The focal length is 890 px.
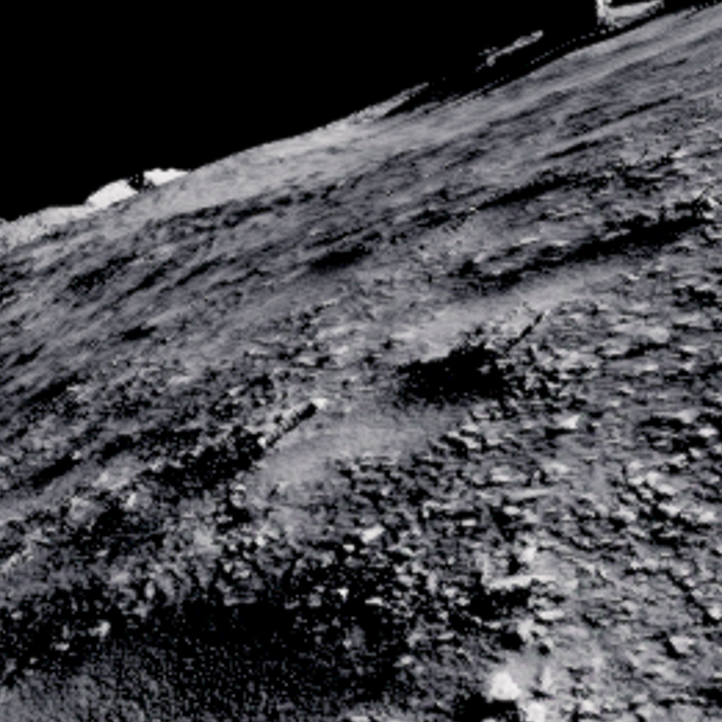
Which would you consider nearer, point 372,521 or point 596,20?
point 372,521

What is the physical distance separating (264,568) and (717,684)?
1239 millimetres

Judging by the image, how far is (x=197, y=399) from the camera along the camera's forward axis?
14.1ft

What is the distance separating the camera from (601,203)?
4190mm

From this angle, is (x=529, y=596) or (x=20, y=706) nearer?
(x=529, y=596)

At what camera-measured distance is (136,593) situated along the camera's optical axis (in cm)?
246

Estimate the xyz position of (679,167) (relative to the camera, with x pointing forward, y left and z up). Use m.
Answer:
(4.13, -1.59, 0.96)

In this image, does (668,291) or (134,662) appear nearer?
(134,662)

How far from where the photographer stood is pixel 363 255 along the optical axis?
6168 millimetres

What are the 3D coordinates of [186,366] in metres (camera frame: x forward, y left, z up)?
(5.34, 0.94, 0.01)

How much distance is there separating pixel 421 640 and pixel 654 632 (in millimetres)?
436

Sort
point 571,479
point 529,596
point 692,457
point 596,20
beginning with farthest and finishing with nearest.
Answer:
point 596,20 → point 571,479 → point 692,457 → point 529,596

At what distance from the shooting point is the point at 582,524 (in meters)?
1.66

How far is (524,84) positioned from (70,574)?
3289 cm

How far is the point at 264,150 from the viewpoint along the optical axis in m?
43.6

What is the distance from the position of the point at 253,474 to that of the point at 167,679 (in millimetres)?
976

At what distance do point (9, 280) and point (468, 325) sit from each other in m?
25.3

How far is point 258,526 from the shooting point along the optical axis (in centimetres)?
246

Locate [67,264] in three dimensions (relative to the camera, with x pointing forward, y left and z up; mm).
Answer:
(25228, 7618, 2787)

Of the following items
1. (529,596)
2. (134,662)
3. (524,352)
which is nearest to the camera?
(529,596)

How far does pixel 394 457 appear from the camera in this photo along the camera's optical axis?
2.44 m

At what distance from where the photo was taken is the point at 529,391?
2.40 m

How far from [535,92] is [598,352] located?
2276 cm
